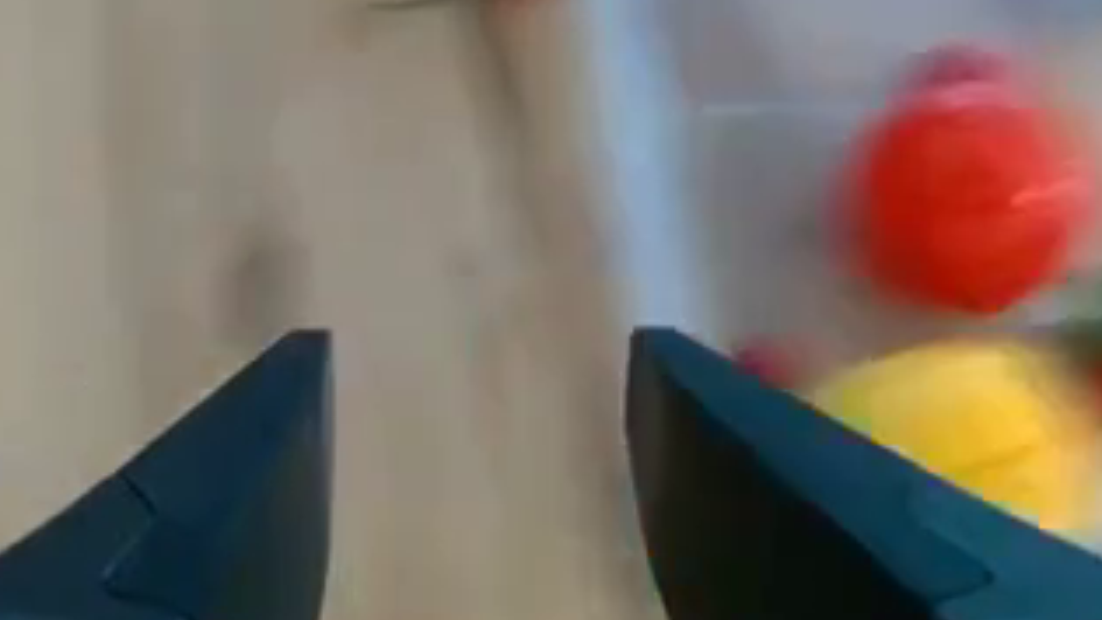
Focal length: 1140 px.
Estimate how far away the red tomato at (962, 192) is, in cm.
25.1
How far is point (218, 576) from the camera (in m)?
0.062
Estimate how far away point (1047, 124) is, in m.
0.262
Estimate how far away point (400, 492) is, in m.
0.254
